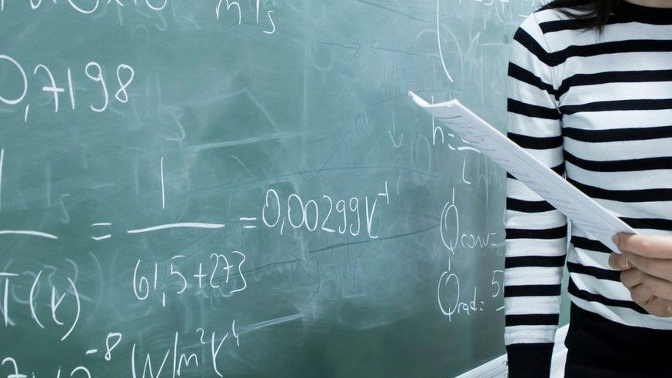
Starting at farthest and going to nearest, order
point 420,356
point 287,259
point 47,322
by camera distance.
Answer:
point 420,356, point 287,259, point 47,322

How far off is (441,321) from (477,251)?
0.16 meters

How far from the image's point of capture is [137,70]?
3.80ft

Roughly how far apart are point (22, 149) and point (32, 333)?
205 millimetres

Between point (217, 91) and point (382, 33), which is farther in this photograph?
point (382, 33)

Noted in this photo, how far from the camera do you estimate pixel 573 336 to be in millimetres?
1423

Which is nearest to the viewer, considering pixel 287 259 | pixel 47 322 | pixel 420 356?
pixel 47 322

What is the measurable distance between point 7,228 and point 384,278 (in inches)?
25.0

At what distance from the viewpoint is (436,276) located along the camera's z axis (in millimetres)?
1626

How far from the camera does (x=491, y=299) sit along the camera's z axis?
1.79 m

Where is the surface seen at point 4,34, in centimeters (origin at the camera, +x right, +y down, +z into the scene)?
(-35, -17, 104)

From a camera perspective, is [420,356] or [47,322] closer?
[47,322]

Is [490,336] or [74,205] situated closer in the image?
[74,205]

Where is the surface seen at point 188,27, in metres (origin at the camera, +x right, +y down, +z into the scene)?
(-0.18, -0.21, 1.20)

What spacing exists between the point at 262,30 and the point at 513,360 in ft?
2.06

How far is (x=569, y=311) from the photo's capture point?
1.93 meters

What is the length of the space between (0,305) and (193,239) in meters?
0.25

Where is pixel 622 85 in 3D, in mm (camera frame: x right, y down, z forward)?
(437, -157, 1357)

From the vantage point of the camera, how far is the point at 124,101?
45.2 inches

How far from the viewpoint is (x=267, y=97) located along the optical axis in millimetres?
1302

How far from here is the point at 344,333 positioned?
57.1 inches

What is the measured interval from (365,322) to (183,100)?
493 mm

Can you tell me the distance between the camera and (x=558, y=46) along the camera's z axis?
1.41m
